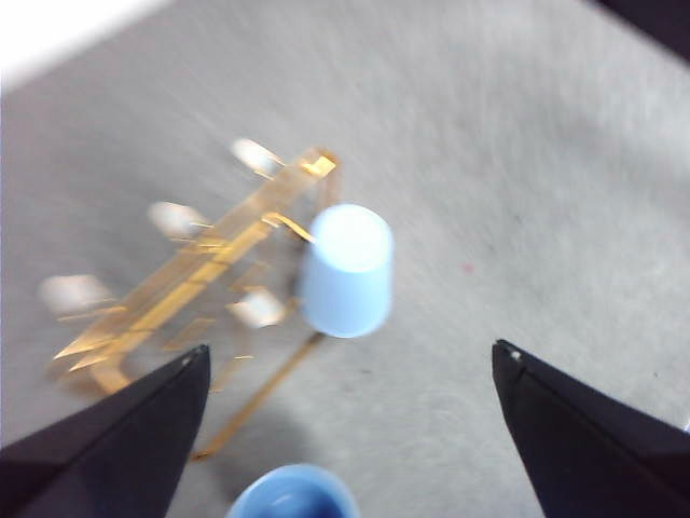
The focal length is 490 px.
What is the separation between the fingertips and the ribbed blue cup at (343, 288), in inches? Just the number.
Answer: 9.1
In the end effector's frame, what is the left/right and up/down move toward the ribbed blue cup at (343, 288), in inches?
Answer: left by 0.3, down by 3.0
